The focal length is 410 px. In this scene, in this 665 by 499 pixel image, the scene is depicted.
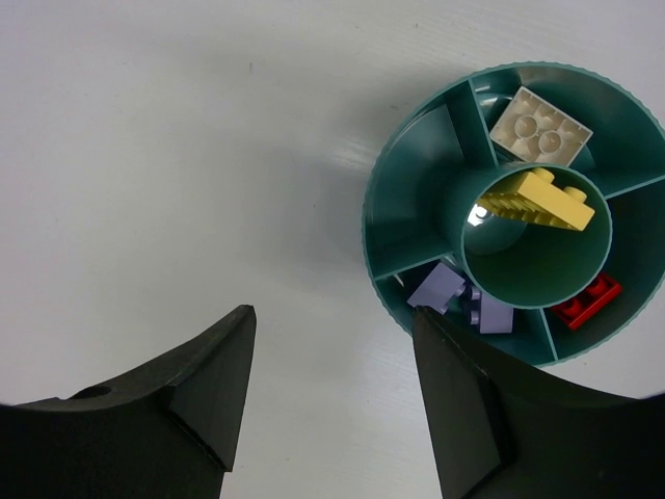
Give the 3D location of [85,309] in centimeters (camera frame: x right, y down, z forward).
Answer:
(-20.8, 4.5, 33.0)

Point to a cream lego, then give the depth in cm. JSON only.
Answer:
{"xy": [540, 125], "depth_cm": 22.6}

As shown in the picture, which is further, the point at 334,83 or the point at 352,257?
the point at 352,257

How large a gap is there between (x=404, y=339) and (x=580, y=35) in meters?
0.234

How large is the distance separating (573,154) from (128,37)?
0.975ft

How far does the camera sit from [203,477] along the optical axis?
0.301 feet

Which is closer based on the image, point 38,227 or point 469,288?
point 469,288

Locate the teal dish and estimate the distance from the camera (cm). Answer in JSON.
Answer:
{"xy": [416, 177], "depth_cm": 26.4}

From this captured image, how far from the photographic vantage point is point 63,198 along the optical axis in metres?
0.310

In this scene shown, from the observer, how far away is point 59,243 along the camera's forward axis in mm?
319

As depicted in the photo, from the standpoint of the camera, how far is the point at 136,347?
0.334 meters

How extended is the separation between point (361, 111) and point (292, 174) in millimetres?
64

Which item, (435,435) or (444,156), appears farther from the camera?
(444,156)

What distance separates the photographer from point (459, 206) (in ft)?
0.626

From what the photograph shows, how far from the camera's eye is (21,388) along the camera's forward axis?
13.93 inches

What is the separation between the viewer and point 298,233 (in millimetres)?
300

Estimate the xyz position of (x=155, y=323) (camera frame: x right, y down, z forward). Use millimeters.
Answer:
(-149, 56, 327)

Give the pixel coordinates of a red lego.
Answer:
[584, 301]

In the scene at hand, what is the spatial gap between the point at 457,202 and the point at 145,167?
0.745ft

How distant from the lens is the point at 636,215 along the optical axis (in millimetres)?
216

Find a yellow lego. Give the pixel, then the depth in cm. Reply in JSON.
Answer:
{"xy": [535, 201], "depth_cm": 16.5}
